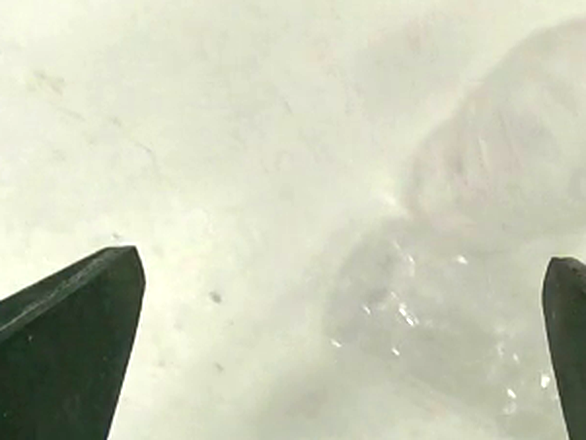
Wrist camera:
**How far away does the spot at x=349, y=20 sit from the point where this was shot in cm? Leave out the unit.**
37.3

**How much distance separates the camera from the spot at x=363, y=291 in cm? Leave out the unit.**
35.6

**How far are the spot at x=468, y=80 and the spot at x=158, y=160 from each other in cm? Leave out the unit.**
15.5

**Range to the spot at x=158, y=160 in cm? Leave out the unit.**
35.9

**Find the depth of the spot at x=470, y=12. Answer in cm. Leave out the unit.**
37.7

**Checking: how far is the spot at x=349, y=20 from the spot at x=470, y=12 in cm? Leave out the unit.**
6.2

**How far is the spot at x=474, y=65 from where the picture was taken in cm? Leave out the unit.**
37.4

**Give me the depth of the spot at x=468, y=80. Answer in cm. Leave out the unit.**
37.3

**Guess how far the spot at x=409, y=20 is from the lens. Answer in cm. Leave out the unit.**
37.5

